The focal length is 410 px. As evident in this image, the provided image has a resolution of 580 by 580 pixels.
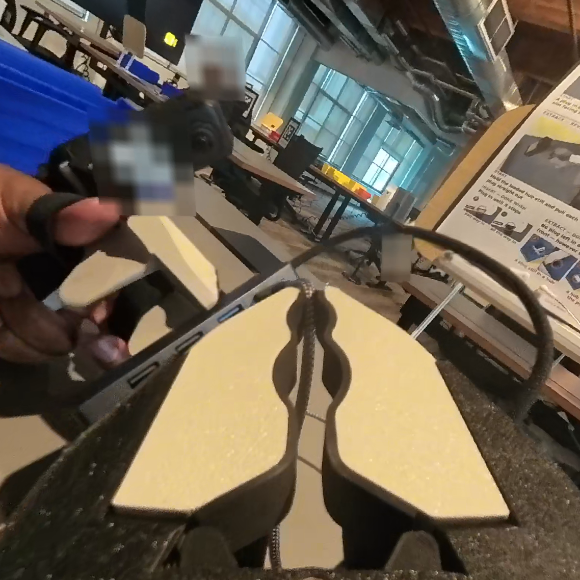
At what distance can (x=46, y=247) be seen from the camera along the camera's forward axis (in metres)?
0.203

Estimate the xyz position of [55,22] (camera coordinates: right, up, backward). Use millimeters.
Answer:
(-2139, 2442, -4112)

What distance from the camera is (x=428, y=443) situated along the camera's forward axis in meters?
0.070

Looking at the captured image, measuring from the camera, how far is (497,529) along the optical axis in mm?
57

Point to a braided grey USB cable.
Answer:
(306, 363)

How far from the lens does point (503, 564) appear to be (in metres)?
0.052

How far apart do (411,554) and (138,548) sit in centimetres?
3.8

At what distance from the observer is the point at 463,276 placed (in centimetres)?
49.1

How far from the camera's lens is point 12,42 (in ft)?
5.336

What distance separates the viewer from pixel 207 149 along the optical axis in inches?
11.10

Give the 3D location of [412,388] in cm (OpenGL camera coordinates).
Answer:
(2.6, -2.1, -8.3)

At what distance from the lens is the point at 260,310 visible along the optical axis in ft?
0.359

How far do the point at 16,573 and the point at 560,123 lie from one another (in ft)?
2.036
